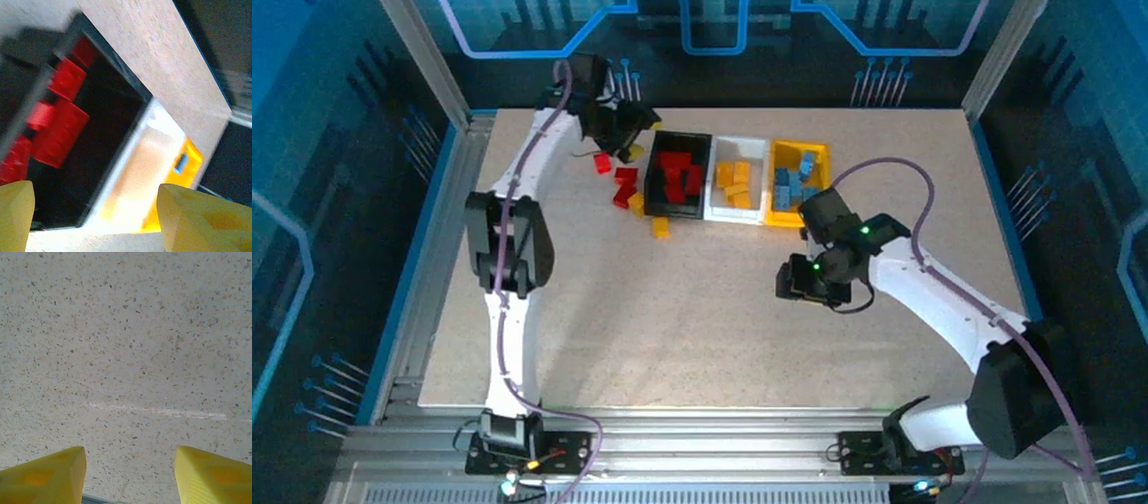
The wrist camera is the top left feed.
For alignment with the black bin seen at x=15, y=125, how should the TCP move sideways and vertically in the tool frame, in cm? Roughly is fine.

left 5 and up 1

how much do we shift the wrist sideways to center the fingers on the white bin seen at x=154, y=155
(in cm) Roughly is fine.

right 8

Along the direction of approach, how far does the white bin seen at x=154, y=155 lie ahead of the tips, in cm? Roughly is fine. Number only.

19

